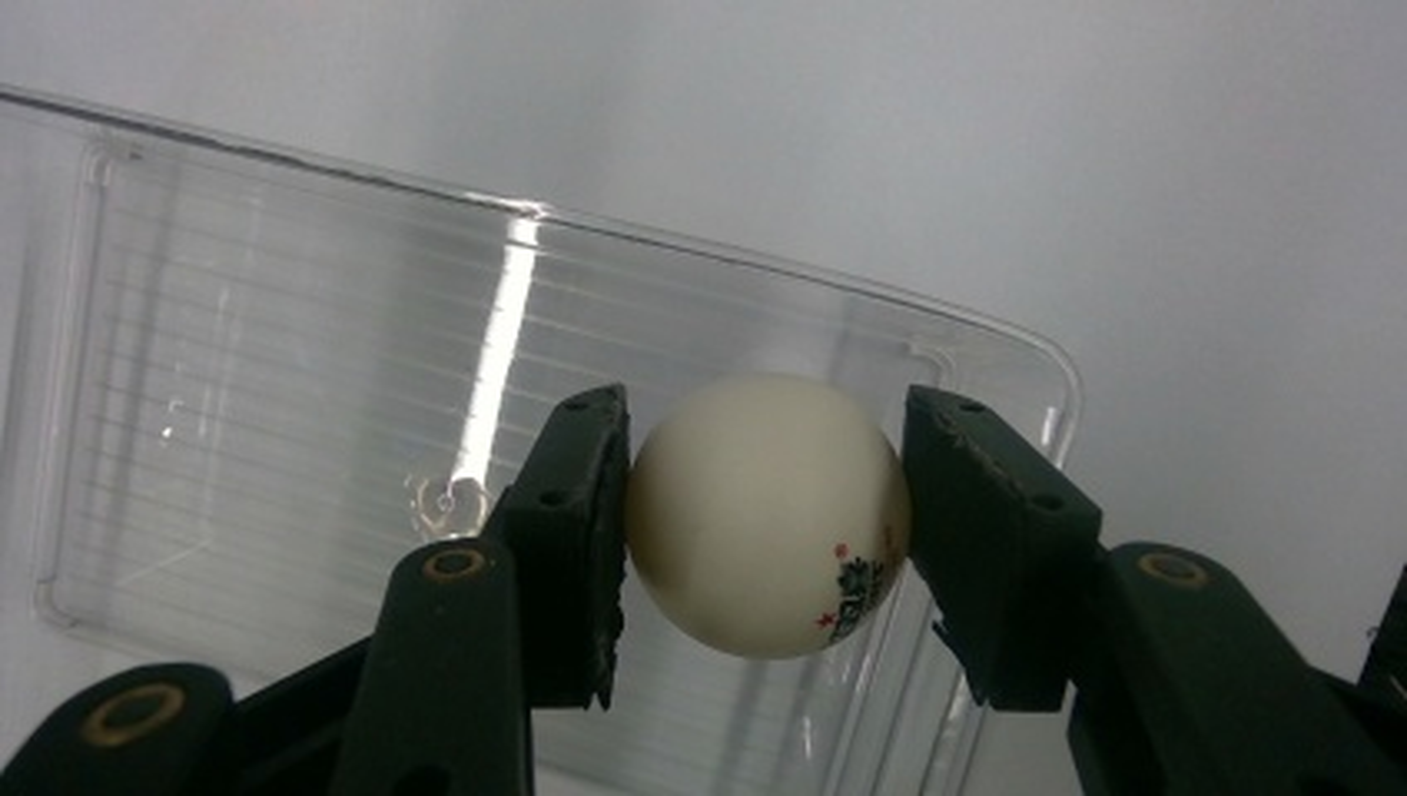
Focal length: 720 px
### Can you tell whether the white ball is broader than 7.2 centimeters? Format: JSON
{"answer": false}

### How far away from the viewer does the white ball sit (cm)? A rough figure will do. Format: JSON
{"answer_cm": 8}

